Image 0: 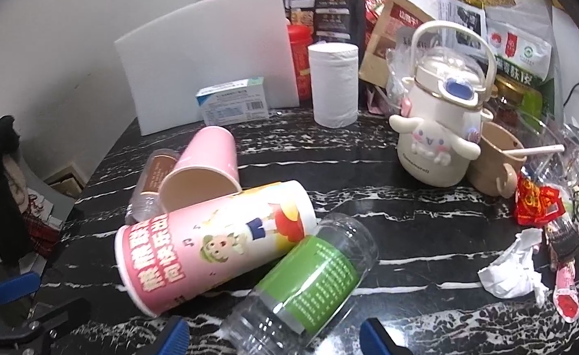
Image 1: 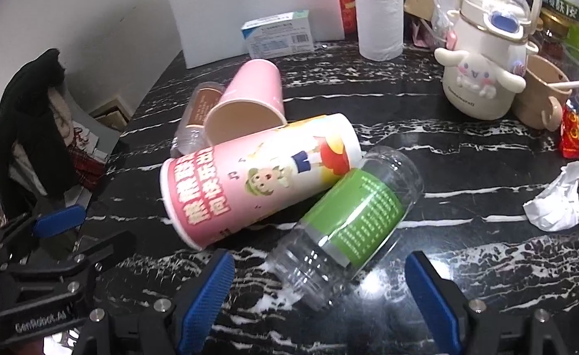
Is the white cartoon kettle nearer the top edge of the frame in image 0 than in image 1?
no
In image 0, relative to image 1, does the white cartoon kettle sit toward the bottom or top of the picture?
bottom
